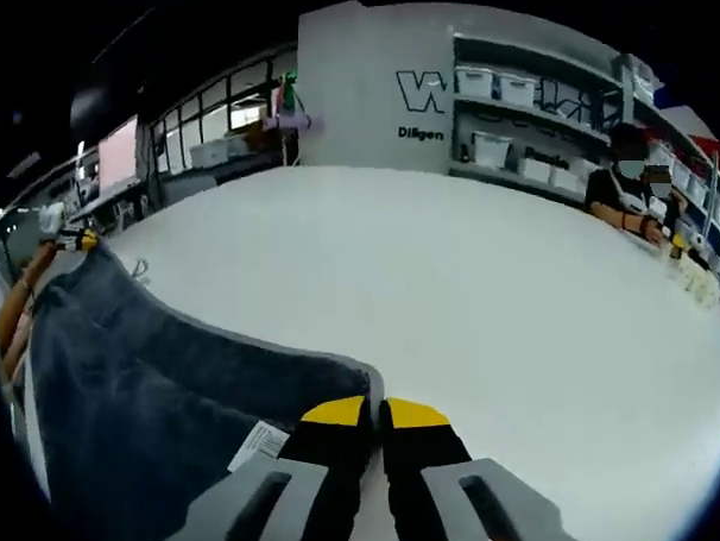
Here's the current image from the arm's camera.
> Report the point-to-point distance between the point at (392, 95) and the point at (557, 392). Report lengths in mm. Return JSON.
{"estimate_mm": 2732}
> Report the point-to-point distance between the point at (191, 226) and the point at (240, 398). Report lengths in mm. Return JSON.
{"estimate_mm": 450}
> Report the point-to-point distance between the point at (359, 118) and the point at (549, 438). Report lengths in mm. Return JSON.
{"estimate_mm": 2806}
> Work out how far the point at (240, 398) is from the camera's viewpoint. Report lengths in mm. Return JSON.
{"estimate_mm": 129}
> What's the camera depth reading for the point at (240, 213), in mm? Return JSON.
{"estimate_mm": 472}
> What depth does the camera see the point at (549, 438) at, in mm? Return JSON.
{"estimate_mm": 97}
> What depth would a depth sensor at the camera report for the point at (557, 392), in mm? Return JSON.
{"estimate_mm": 123}
